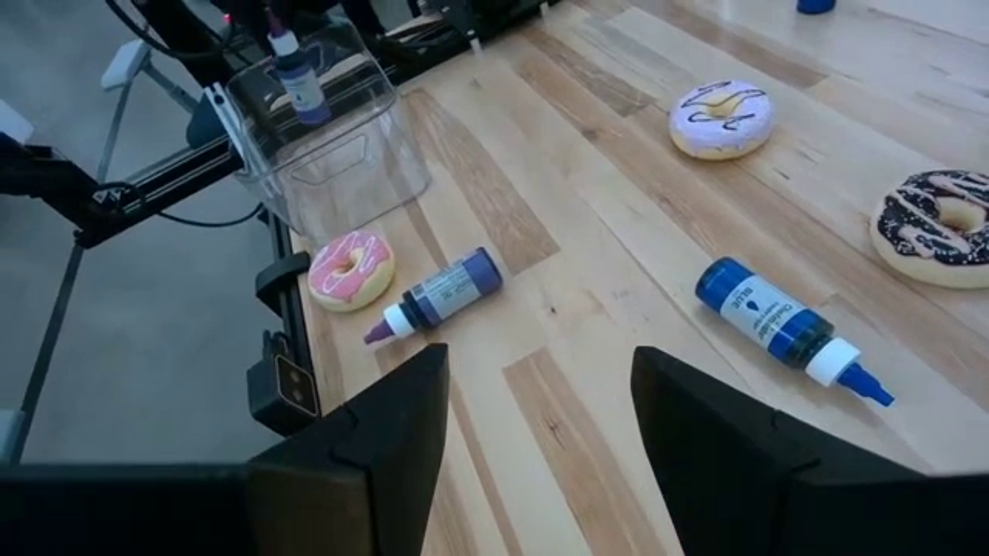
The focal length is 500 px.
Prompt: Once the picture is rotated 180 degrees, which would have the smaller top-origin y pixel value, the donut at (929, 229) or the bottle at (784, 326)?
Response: the bottle

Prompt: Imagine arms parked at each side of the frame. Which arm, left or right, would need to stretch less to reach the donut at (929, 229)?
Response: right

